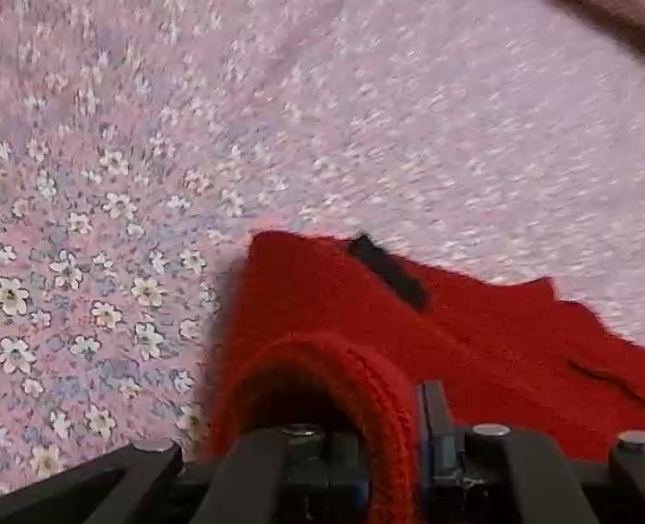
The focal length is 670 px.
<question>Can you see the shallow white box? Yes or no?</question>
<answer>no</answer>
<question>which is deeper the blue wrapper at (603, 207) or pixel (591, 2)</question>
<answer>I can't tell, because I don't see any blue wrapper.</answer>
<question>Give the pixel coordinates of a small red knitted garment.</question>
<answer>(514, 343)</answer>
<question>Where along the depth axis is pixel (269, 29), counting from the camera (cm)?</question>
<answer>The camera is 33.1 cm from pixel (269, 29).</answer>
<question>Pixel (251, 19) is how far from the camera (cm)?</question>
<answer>Pixel (251, 19) sits about 32.8 cm away.</answer>
